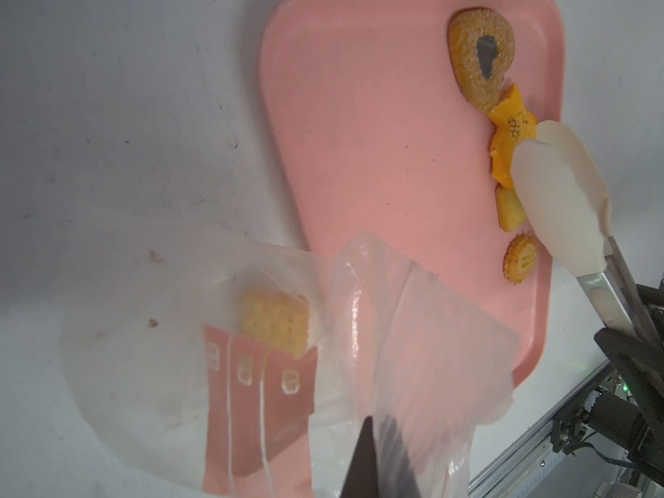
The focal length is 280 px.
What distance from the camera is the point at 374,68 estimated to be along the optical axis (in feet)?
0.49

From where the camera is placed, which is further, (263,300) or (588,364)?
(588,364)

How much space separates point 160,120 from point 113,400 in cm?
11.7

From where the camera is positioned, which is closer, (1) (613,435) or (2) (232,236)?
(2) (232,236)

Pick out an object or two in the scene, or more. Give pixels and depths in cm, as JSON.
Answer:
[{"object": "pitted cracker", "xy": [275, 323], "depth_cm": 14.2}]

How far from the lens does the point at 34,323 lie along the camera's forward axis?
120 mm

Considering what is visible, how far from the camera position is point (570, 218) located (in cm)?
17.0

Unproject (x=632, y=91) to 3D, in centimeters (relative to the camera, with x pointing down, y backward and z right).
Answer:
(-15.8, -26.9, 31.9)

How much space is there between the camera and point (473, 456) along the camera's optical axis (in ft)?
0.90

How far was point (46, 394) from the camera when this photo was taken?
0.13 meters

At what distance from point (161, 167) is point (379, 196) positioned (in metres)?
0.11

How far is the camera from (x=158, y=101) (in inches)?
4.79

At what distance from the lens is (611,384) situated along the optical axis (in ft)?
1.27

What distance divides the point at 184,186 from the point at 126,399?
0.10 metres

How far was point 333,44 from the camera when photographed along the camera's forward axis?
0.14 m

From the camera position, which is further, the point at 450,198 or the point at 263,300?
the point at 450,198

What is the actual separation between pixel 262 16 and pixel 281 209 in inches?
3.03

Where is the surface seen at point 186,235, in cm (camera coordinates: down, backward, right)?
(-0.5, -13.4, -6.4)
